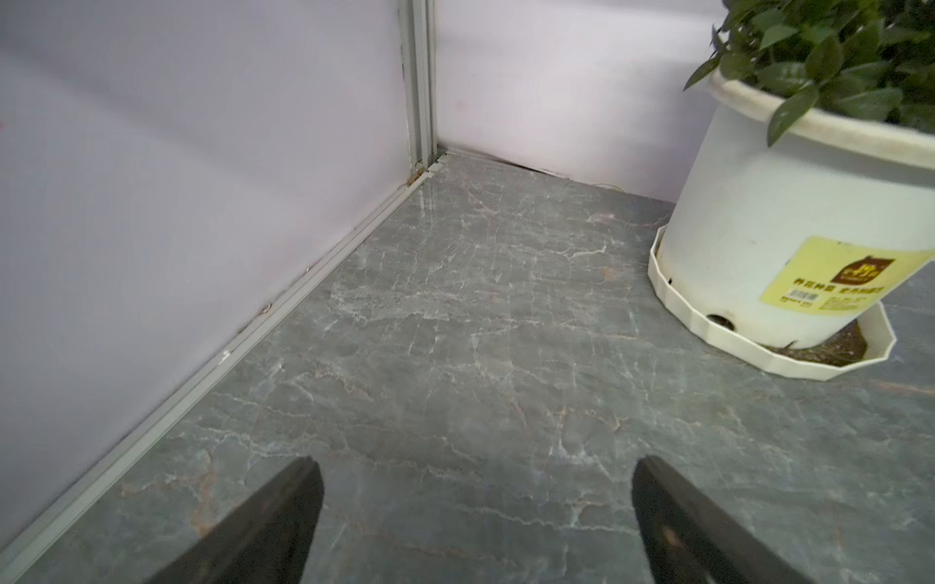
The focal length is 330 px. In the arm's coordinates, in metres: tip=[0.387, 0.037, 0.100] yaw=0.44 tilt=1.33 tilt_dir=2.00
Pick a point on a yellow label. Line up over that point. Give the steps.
Yellow label: pixel (835, 276)
Where the gripper would land: (461, 555)
Error right in the picture ≈ 0.214 m
Error up in the picture ≈ 0.109 m
Picture right, in the arm's axes = (cos(yaw), sin(yaw)) = (cos(0.44), sin(0.44)) = (0.905, 0.426)
Picture up, in the arm's axes = (-sin(yaw), cos(yaw)) = (-0.426, 0.905)
Move = error right × picture right + error up × picture up = 0.214 × (0.905, 0.426) + 0.109 × (-0.426, 0.905) = (0.147, 0.190) m
New position = tip + move = (0.387, 0.037) + (0.147, 0.190) = (0.534, 0.227) m
Length of the move = √(0.147² + 0.190²) = 0.240 m
Lined up before the move (within 0.02 m)? 0.240 ≥ 0.02, so no
